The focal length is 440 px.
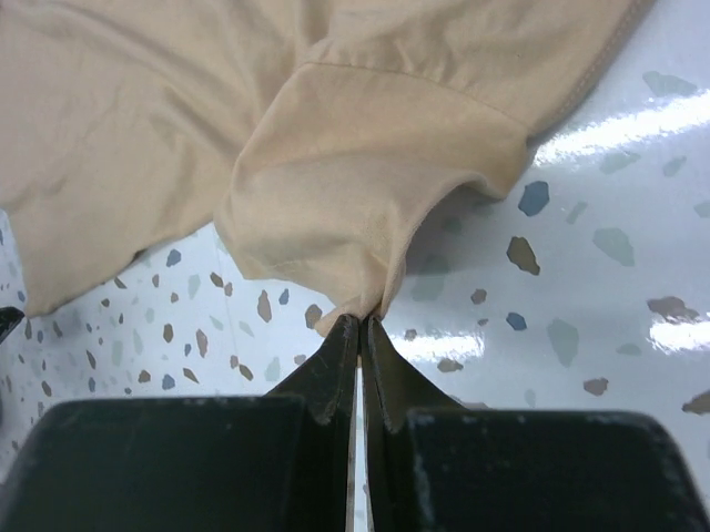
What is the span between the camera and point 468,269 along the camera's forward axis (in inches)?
8.32

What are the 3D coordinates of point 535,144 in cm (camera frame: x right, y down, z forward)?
(7.5, -5.6, 18.9)

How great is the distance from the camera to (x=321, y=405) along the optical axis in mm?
75

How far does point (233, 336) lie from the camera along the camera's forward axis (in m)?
0.302

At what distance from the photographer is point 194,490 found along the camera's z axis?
0.030m

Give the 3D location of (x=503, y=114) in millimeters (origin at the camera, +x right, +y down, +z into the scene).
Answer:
(61, -70, 191)

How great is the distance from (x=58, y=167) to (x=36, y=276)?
4.92 inches

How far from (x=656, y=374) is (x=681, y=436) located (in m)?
0.026

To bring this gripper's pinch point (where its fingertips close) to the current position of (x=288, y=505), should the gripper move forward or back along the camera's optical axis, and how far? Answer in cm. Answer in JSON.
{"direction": "back", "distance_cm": 11.5}

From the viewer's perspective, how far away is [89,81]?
0.348m

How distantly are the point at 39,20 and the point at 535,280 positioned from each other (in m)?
0.458

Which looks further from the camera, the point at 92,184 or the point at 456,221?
the point at 92,184

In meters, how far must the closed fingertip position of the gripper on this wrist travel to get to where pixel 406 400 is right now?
0.073

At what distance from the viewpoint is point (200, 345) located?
0.321m

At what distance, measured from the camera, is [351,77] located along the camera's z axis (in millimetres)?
209

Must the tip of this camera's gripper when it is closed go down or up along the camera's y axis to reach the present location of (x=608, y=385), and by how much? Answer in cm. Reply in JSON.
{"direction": "down", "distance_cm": 3.0}

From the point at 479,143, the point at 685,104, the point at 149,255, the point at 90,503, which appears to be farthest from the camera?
the point at 149,255

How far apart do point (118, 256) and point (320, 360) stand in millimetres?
322

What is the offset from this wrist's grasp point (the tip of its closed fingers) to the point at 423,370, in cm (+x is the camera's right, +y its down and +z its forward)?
(3.3, 3.4, 8.1)

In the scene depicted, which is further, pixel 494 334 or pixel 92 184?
pixel 92 184

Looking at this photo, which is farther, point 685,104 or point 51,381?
point 51,381

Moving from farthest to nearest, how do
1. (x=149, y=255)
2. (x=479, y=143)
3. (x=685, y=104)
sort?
1. (x=149, y=255)
2. (x=479, y=143)
3. (x=685, y=104)

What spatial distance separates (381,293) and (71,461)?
128mm

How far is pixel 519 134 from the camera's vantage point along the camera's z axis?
188 millimetres

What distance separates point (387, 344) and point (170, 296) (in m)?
0.268

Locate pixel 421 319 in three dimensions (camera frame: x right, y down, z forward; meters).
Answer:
(0.030, 0.024, 0.228)

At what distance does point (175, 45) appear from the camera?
0.950 ft
